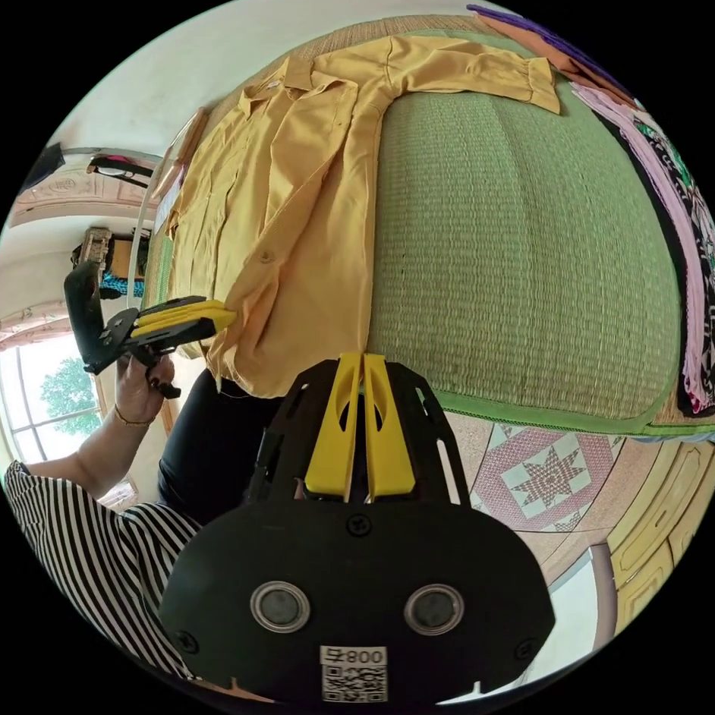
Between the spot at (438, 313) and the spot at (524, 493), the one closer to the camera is the spot at (438, 313).
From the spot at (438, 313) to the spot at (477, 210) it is 4.5 in.
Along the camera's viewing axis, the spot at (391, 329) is 8.2 in out.
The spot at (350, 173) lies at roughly 7.7 in from the camera.
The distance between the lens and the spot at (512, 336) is 6.2 in.
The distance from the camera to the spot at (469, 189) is 6.2 in.
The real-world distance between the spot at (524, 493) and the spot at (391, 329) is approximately 41.1 in.
